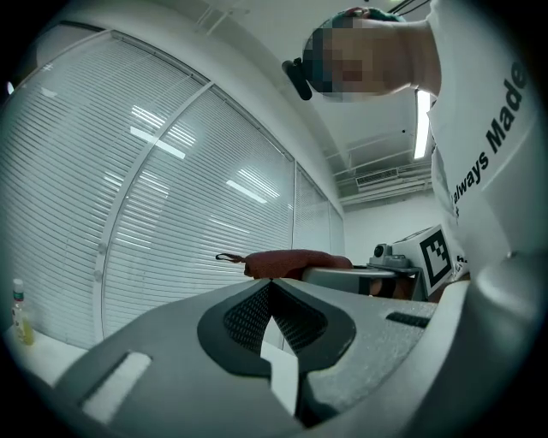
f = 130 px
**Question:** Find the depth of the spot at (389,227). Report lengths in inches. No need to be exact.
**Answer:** 92

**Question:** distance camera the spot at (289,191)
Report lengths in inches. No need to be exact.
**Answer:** 46

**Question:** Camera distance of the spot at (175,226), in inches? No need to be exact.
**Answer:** 19

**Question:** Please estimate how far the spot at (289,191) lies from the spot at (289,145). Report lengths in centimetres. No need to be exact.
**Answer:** 60

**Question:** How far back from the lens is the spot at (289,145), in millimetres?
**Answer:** 1352

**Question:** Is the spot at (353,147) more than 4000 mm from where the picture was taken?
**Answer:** No

